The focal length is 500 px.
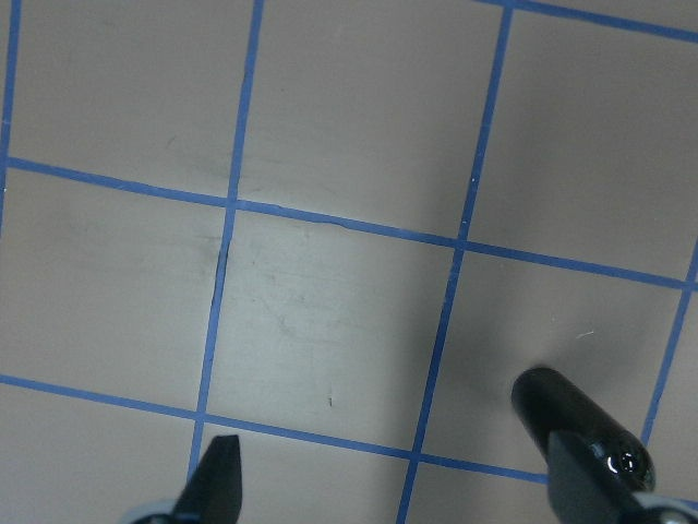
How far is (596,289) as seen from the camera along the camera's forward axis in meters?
0.527

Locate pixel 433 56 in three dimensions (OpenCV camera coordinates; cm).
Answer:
(7.9, -20.2, 49.7)

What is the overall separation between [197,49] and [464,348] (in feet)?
1.346

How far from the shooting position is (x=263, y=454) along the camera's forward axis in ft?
1.843

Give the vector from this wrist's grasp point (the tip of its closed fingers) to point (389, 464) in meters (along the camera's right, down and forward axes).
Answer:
(0.028, 0.167, 0.400)

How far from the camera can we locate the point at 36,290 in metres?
0.540

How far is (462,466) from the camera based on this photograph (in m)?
0.559

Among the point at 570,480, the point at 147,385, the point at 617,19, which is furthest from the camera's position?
the point at 147,385

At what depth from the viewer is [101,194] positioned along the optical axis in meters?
0.524

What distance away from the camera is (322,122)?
0.509 m

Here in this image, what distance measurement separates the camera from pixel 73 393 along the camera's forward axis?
0.556 metres

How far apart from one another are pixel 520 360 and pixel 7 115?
23.35 inches

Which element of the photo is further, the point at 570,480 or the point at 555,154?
the point at 555,154

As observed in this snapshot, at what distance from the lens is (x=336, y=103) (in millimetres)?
506

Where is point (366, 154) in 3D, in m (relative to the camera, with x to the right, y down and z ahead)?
(0.013, -0.108, 0.513)

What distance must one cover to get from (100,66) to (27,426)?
0.401 metres

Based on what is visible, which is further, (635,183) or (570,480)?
(635,183)

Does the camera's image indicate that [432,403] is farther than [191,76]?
Yes

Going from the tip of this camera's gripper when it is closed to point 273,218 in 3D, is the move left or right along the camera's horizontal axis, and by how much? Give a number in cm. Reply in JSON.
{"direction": "left", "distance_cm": 9.6}

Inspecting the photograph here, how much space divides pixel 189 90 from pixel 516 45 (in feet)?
1.074

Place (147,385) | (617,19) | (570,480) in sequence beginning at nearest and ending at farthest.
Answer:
(570,480) < (617,19) < (147,385)

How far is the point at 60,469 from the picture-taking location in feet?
1.869

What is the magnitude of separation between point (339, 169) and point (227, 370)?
0.812 feet

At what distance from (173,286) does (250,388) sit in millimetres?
137

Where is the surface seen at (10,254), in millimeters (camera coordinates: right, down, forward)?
(-366, -7, 536)

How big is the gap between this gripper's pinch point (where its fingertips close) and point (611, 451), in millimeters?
304

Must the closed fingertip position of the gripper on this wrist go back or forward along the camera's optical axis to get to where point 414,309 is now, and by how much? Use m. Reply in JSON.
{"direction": "forward", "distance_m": 0.374}
